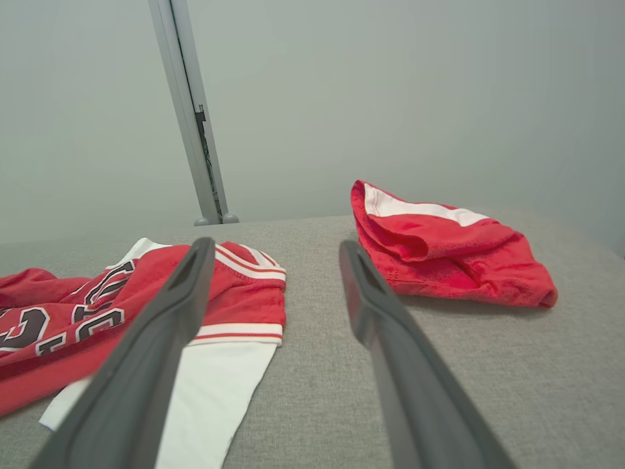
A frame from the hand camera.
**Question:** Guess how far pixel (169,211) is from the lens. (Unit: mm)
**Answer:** 780 millimetres.

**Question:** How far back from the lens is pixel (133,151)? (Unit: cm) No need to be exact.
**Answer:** 70 centimetres.

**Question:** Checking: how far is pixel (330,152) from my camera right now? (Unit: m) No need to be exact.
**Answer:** 0.73 metres.

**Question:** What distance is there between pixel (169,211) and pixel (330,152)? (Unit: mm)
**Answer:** 422 millimetres.

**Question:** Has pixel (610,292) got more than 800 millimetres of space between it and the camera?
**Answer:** No.

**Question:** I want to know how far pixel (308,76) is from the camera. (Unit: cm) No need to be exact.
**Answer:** 65 centimetres.

